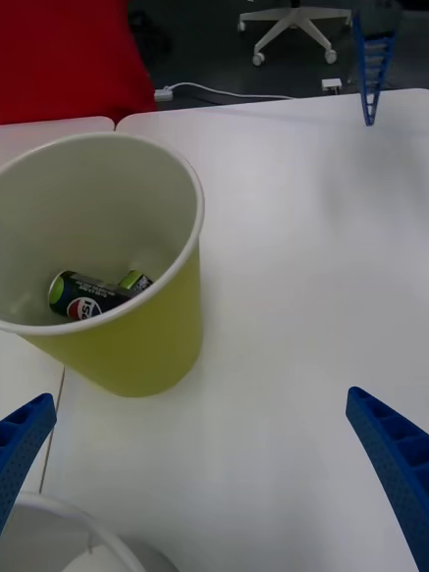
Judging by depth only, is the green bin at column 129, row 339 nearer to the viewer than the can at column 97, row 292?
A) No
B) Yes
B)
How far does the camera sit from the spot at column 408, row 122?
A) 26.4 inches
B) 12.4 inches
A)
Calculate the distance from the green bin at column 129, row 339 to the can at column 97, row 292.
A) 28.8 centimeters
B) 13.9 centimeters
B)
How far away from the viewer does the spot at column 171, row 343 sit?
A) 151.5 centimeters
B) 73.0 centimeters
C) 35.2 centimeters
C)
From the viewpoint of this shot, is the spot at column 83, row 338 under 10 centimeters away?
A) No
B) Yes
A)
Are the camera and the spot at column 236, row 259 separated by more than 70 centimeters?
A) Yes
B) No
B)
